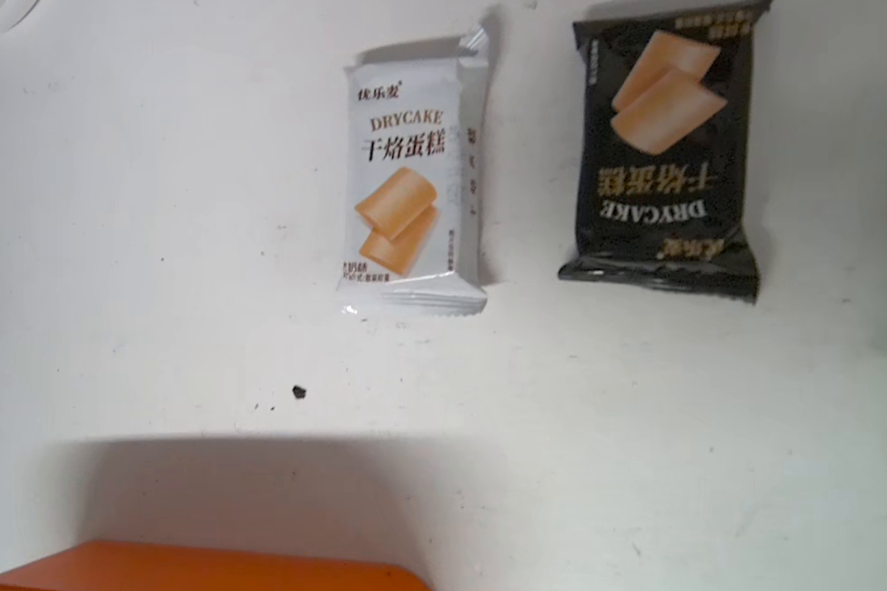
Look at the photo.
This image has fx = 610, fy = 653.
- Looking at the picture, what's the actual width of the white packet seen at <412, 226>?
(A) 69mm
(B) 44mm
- B
